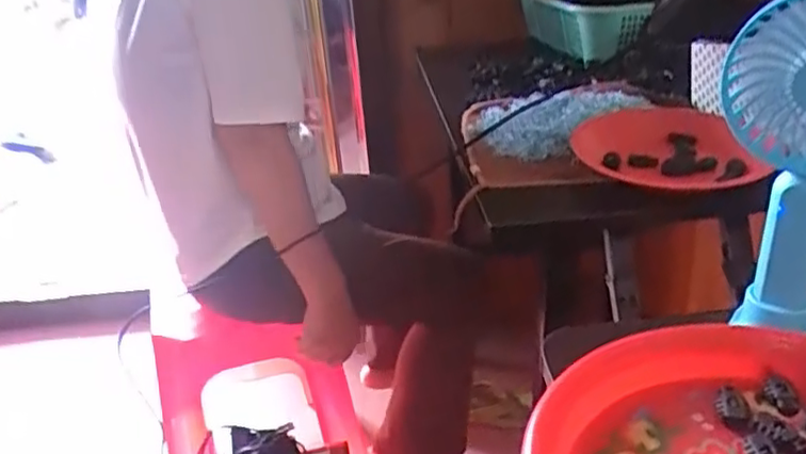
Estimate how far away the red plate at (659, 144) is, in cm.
71.4
